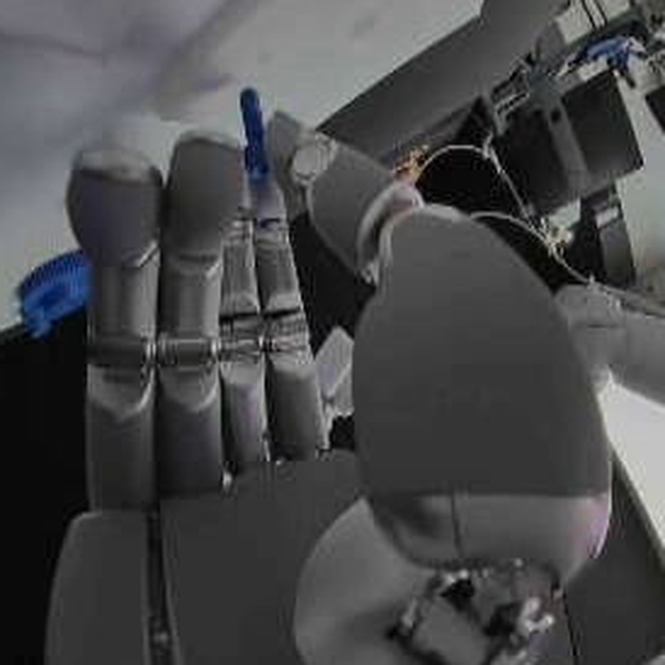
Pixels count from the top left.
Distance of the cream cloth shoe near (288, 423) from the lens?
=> I can't see the cream cloth shoe here.
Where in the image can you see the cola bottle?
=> I don't see a cola bottle.
